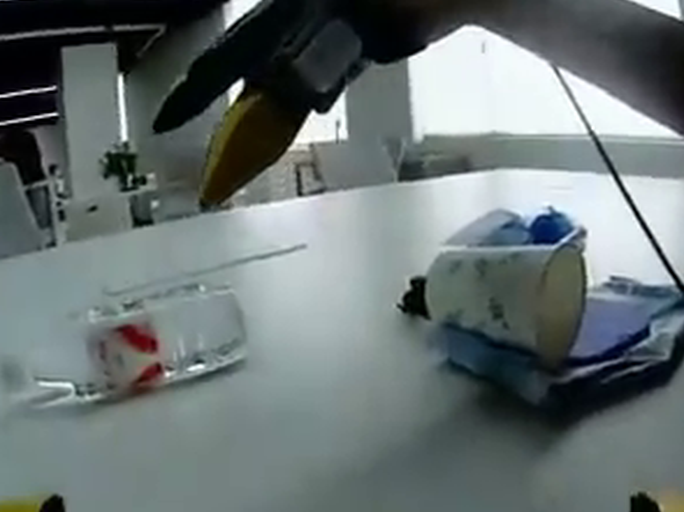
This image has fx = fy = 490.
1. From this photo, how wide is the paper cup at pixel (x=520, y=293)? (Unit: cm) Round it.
6
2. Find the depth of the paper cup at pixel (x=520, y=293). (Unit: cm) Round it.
26
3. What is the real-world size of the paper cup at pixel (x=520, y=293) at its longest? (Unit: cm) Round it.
10
